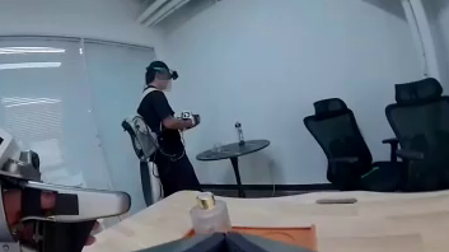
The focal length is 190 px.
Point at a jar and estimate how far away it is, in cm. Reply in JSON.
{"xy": [211, 213], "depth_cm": 30.4}
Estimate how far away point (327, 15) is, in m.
1.63
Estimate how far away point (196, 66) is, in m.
2.59
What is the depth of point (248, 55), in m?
2.17
